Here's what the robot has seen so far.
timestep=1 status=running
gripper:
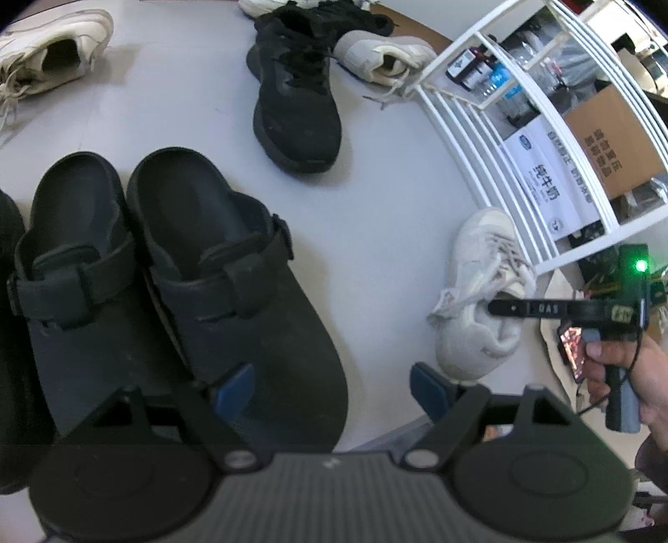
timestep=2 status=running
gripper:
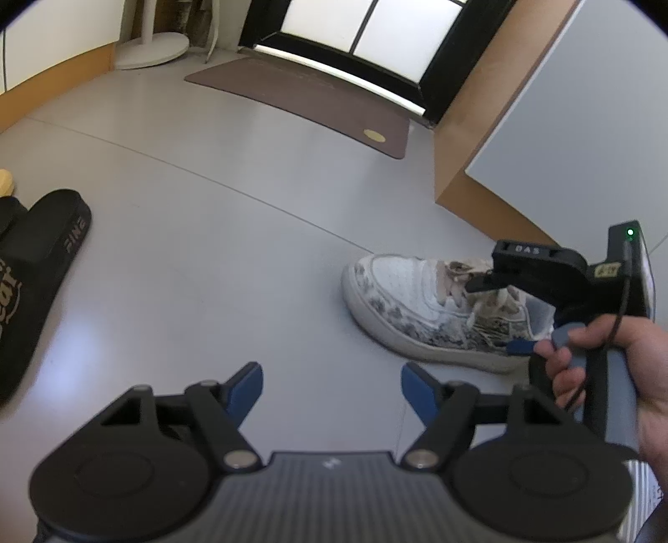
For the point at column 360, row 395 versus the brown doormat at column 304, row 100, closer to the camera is the point at column 360, row 395.
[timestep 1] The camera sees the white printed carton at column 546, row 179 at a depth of 0.59 metres.
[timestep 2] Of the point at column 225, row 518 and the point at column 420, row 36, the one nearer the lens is the point at column 225, row 518.
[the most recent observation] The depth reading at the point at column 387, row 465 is 0.06 metres.
